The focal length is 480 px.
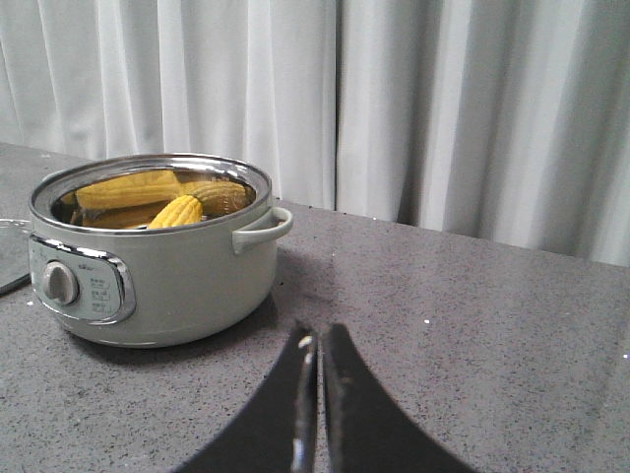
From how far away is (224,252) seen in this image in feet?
1.455

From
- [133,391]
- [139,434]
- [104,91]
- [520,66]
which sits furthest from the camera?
[104,91]

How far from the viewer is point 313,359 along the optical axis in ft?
0.316

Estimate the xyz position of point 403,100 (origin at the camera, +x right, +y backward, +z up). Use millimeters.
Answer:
(128, -736, 192)

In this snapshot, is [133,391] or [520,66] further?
[520,66]

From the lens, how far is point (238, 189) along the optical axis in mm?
577

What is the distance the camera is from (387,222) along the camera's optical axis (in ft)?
2.550

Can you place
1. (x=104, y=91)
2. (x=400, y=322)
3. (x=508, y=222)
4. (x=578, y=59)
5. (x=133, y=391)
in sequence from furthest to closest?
(x=104, y=91)
(x=508, y=222)
(x=578, y=59)
(x=400, y=322)
(x=133, y=391)

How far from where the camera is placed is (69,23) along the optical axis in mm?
960

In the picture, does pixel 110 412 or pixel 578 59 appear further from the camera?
pixel 578 59

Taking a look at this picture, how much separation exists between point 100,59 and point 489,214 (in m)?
0.786

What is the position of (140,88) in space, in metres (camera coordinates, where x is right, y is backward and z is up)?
(-0.343, -0.930, 0.264)

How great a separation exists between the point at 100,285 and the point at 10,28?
34.75 inches

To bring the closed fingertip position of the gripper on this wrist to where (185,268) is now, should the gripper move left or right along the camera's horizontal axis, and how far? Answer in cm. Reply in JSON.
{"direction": "left", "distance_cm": 11.9}

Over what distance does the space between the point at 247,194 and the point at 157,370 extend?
21.3 centimetres

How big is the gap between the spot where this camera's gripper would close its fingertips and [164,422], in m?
0.327

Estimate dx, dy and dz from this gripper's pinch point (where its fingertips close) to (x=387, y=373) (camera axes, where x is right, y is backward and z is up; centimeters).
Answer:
(6.3, -33.2, -10.5)

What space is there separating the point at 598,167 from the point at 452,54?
10.03 inches

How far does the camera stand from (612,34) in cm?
61.0

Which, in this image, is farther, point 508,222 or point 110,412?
point 508,222

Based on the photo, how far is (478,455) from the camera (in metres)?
0.369

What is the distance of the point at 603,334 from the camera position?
0.512 m

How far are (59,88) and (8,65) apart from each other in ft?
0.513

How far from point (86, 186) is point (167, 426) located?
29.3cm

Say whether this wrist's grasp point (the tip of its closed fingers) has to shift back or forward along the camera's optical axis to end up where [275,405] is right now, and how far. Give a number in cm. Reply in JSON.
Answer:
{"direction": "back", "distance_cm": 3.8}

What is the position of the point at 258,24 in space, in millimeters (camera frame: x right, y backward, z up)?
(-96, -771, 321)

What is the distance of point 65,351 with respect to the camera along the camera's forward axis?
47.0 cm
